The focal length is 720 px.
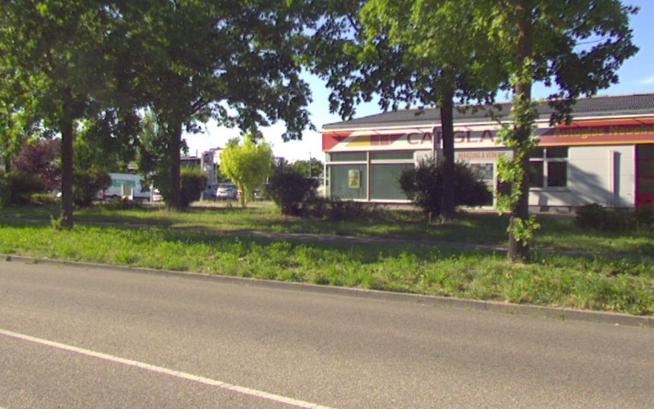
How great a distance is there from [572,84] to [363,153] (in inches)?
694

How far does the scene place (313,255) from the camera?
541 inches

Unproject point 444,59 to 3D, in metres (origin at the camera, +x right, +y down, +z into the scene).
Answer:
(2.44, -3.00, 15.47)

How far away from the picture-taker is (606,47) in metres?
19.6

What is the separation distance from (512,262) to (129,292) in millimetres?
6200

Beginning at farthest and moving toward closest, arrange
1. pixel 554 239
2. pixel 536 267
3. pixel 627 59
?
pixel 627 59 → pixel 554 239 → pixel 536 267

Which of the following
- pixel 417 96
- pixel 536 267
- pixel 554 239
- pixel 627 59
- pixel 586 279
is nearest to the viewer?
pixel 586 279

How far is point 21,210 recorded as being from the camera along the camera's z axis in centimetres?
3543

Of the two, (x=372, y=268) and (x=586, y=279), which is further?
(x=372, y=268)

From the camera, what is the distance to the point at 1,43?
15.5 metres

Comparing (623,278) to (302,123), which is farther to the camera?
(302,123)

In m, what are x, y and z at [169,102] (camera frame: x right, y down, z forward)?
(-3.98, -2.51, 17.74)

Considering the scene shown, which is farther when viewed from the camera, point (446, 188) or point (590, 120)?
point (590, 120)

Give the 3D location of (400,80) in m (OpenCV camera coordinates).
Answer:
(1.95, -3.30, 19.75)

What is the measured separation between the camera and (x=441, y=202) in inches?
900

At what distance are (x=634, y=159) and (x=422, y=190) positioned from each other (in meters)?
11.6

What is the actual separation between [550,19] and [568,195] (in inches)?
823

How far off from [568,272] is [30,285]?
8.49 m

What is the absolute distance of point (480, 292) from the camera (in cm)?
1062

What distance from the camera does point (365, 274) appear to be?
11.9 metres

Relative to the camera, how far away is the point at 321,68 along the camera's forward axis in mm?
20514

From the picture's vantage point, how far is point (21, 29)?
15944 mm

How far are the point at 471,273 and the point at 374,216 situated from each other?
41.3ft
